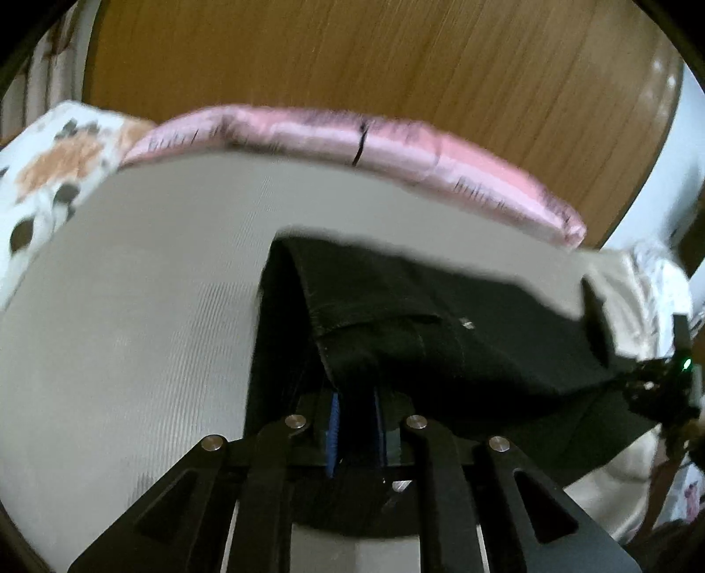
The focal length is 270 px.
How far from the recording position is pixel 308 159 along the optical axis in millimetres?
431

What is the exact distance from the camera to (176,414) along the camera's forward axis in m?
0.138

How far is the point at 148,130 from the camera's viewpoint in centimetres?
32.0

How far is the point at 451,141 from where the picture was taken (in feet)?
1.483

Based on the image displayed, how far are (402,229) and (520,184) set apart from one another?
0.397 metres

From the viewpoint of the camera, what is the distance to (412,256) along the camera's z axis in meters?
0.320

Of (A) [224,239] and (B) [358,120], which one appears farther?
(B) [358,120]

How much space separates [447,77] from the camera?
17.43 inches

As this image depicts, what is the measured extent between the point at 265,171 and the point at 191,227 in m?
0.170

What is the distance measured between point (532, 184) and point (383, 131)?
42.2cm

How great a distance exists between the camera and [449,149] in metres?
0.442

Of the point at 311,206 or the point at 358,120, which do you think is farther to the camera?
the point at 358,120

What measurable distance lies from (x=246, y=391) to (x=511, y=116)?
30.80 inches

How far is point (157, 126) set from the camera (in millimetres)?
325

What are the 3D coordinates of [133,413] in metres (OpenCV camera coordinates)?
(-0.149, 0.078, 0.125)

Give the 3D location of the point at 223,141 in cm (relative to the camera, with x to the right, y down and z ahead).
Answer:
(-23.1, -27.6, 38.1)

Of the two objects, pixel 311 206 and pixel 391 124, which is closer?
pixel 311 206
